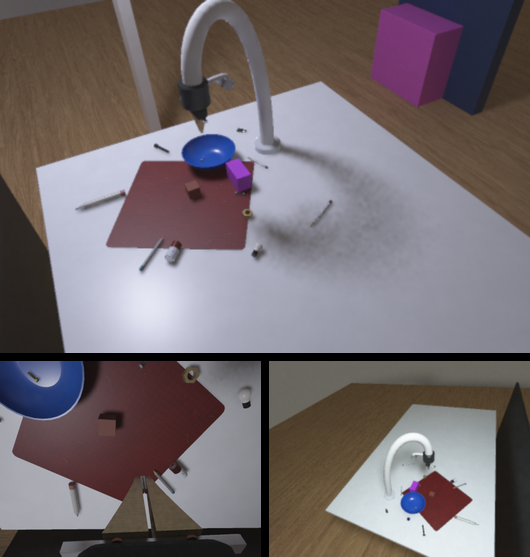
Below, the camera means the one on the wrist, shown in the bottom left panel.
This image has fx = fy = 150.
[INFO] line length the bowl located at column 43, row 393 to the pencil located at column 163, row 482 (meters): 0.356
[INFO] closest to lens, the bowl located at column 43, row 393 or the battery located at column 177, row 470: bowl
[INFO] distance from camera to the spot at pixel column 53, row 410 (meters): 0.293
